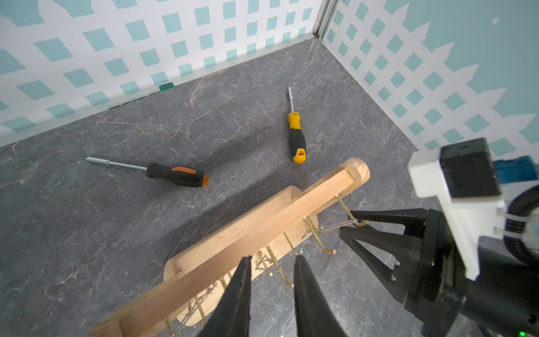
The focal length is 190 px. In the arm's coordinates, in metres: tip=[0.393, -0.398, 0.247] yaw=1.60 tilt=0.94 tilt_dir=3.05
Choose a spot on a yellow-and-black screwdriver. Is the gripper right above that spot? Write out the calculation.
Yellow-and-black screwdriver: at (297, 136)
Going straight down, the gripper lands at: (248, 265)
Offset right in the image ≈ 0.086 m
Offset up in the image ≈ 0.220 m
Image right, in the arm's axes = (cos(yaw), sin(yaw)) = (cos(1.60), sin(1.60)) = (-0.029, 1.000)
Image up, in the arm's axes = (-sin(yaw), cos(yaw)) = (-1.000, -0.029)
Move = offset right × image right + offset up × image up = 0.086 × (-0.029, 1.000) + 0.220 × (-1.000, -0.029) = (-0.222, 0.080) m
New position = tip + move = (0.393, -0.398) + (-0.222, 0.080) = (0.171, -0.318) m
Distance to move = √((-0.222)² + 0.080²) = 0.236 m
Lined up (within 0.02 m)? 0.236 ≥ 0.02, so no
